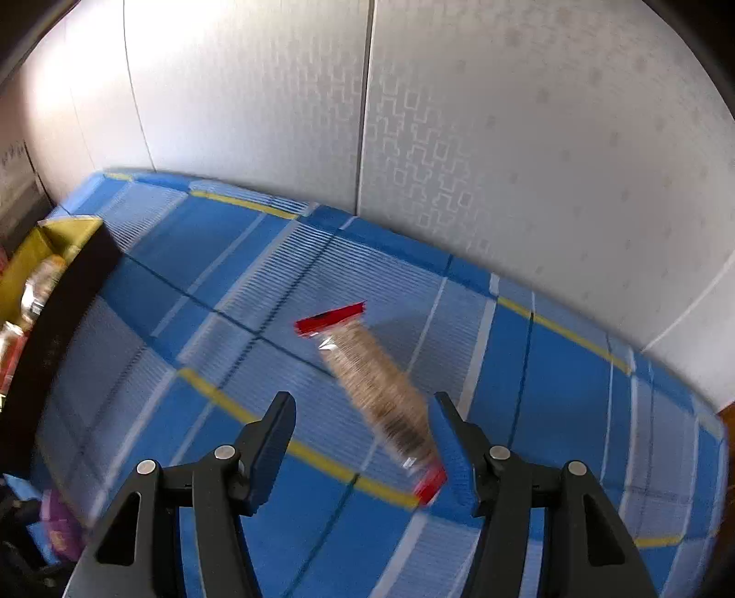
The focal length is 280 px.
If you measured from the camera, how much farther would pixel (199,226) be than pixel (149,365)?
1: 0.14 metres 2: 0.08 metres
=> 2
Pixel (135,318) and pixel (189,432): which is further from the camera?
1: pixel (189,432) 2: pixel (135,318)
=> 2
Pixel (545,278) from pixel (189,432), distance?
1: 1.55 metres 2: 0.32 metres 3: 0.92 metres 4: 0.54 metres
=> 2
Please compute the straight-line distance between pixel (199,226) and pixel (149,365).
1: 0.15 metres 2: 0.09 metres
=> 1
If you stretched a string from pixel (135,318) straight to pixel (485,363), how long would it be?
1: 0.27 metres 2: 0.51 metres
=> 1
